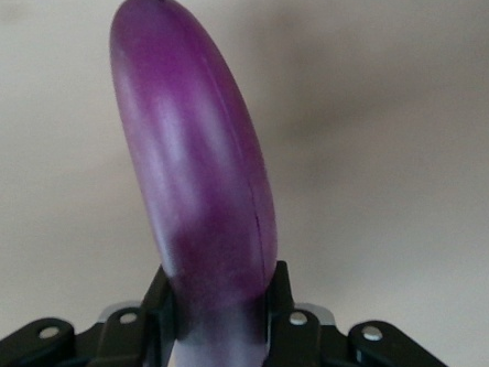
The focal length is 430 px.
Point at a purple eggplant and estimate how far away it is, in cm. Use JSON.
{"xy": [188, 129], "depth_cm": 10.7}
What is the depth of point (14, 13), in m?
0.272
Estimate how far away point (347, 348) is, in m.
0.110
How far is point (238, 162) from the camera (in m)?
0.113
